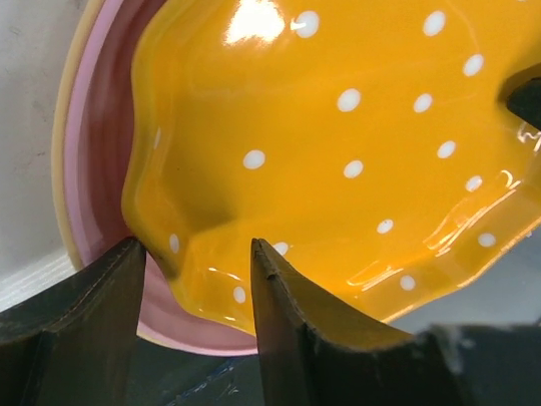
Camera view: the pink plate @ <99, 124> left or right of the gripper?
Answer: Left
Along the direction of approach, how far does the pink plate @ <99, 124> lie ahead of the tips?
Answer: ~1.2 centimetres
